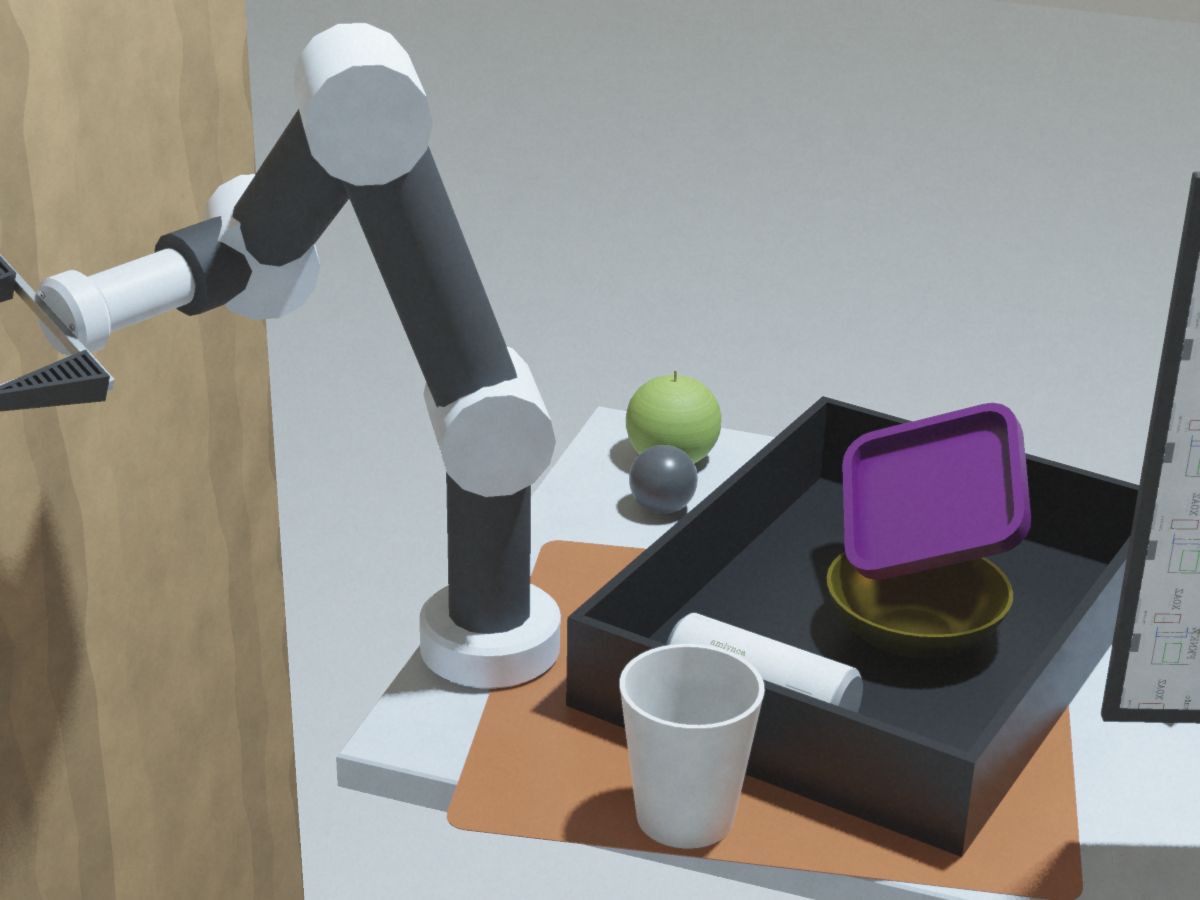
Is it the case that the cup at <689, 759> is closer to the camera than the bowl at <922, 606>? Yes or no? Yes.
Depth estimate for the tray at <936, 492>, please. Report lengths in cm. 152 centimetres.
Estimate depth: the ball at <663, 479>. Report lengths in cm. 163 centimetres.
